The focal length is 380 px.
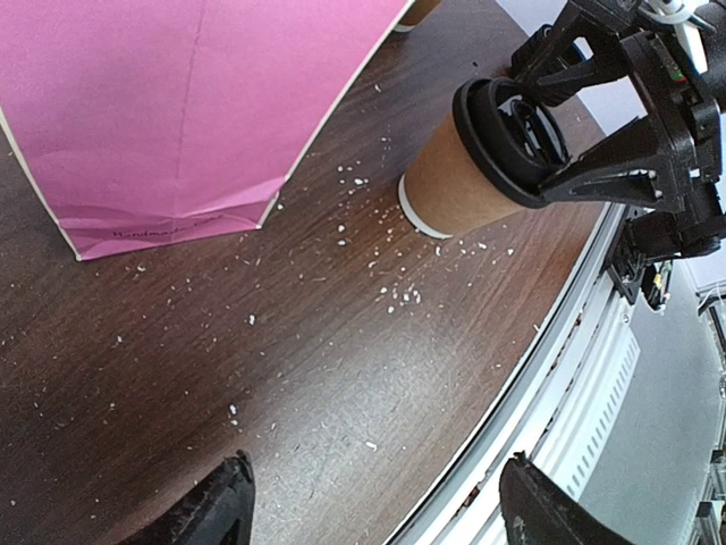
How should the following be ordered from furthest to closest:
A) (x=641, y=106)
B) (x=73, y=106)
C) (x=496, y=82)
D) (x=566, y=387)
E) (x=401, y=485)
(x=641, y=106), (x=566, y=387), (x=401, y=485), (x=496, y=82), (x=73, y=106)

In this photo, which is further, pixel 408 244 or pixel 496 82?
pixel 408 244

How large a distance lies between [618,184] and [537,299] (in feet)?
0.522

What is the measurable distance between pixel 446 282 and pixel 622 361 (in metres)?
0.252

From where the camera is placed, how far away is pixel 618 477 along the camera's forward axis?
311mm

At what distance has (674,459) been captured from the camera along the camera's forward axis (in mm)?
379

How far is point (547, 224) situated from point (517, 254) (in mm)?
67

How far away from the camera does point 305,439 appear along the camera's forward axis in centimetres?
19.9

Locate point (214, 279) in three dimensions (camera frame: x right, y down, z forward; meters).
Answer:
(-0.088, -0.002, 0.199)

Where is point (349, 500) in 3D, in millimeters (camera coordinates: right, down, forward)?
(-14, 127, 199)

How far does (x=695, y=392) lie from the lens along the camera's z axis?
0.457 metres

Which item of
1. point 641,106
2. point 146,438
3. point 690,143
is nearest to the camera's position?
point 690,143

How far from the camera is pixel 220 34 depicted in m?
0.072

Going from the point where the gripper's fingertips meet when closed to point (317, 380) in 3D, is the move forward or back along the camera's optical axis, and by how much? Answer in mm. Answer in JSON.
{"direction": "forward", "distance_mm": 118}

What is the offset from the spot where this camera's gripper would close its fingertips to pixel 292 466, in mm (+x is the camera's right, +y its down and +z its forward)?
(-46, 48, 98)

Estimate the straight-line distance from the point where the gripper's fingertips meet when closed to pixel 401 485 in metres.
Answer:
0.143

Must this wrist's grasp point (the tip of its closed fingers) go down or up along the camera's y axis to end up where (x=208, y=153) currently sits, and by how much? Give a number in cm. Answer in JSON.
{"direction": "up", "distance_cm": 9.7}

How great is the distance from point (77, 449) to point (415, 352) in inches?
8.28

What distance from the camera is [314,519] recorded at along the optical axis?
0.187 meters

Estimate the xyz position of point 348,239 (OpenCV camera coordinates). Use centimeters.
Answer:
(-1.6, -2.9, 24.5)

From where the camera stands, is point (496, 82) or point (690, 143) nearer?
point (690, 143)

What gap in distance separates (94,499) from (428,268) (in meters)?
0.254

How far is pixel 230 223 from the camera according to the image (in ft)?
0.633

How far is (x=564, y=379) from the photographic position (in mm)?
304

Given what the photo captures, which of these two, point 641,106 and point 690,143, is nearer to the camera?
point 690,143

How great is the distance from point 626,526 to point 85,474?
492 mm

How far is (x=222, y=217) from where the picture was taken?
0.582ft
